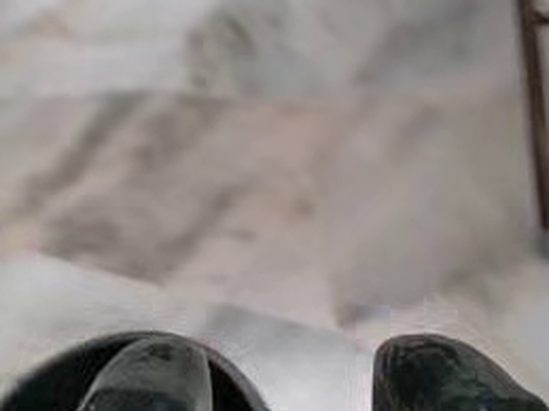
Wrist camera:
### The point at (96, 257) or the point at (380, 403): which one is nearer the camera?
It looks like the point at (380, 403) is nearer.

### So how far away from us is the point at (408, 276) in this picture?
Its depth is about 98.4cm.

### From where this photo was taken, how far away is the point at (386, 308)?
Around 96.8cm.

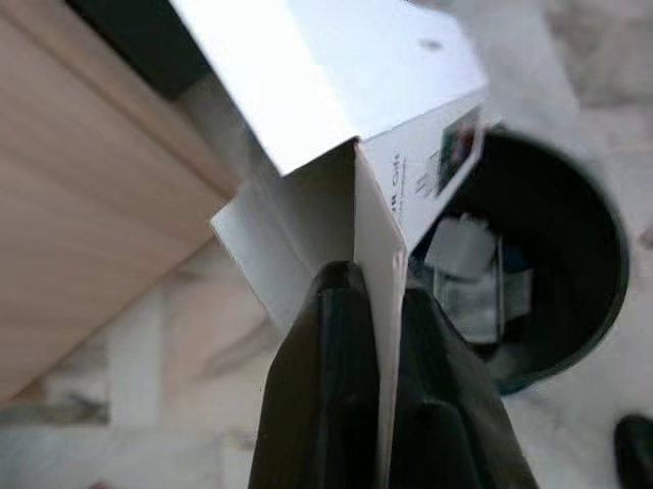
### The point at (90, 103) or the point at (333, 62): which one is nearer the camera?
It looks like the point at (333, 62) is nearer.

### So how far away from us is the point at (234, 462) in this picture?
Its depth is about 74.2cm.

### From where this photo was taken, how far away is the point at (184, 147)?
Around 52.7cm.

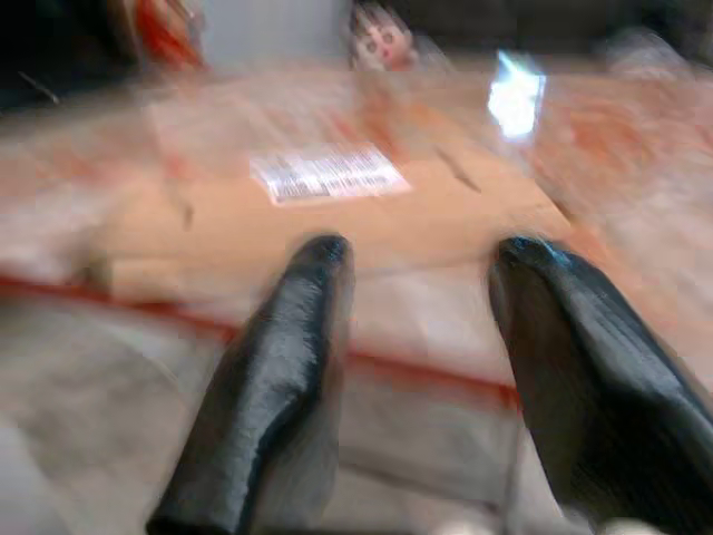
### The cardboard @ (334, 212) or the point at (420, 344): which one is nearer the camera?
It looks like the point at (420, 344) is nearer.

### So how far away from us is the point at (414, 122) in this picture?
Its depth is about 54.6cm.

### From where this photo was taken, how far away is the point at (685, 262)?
Around 26.3cm.

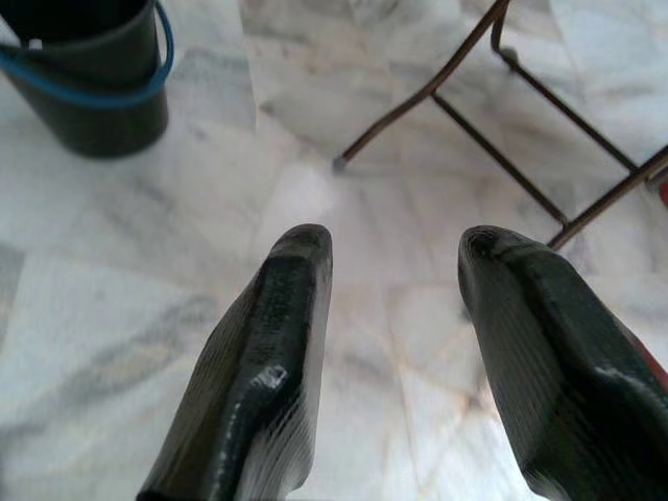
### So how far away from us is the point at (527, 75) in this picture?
Its depth is about 91.0cm.

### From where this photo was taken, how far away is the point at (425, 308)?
Around 81.3cm.

